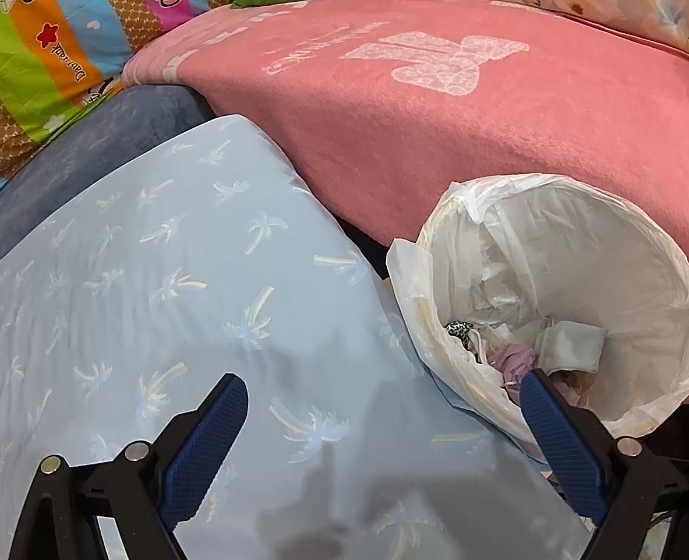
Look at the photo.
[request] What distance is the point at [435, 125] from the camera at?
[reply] approx. 34.8 cm
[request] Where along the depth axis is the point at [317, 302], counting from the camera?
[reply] approx. 26.2 cm
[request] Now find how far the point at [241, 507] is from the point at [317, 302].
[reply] approx. 15.3 cm
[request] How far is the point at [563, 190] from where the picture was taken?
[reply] approx. 28.5 cm
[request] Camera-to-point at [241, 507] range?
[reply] approx. 18.1 cm
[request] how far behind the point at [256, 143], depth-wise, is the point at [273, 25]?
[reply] approx. 23.9 cm
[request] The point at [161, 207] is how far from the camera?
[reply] approx. 36.9 cm
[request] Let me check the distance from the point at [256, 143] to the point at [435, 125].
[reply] approx. 21.9 cm
